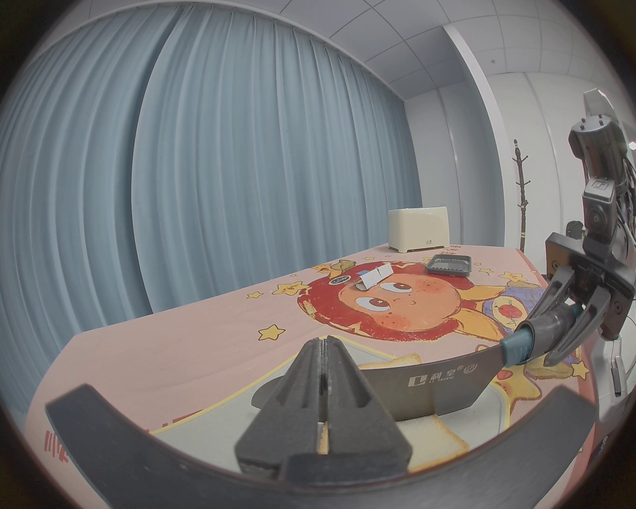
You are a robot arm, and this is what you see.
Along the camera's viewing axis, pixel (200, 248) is 74 centimetres out.
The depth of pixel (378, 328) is 20 centimetres.
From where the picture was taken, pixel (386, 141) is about 169 centimetres away.
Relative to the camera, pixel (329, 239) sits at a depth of 127 centimetres.
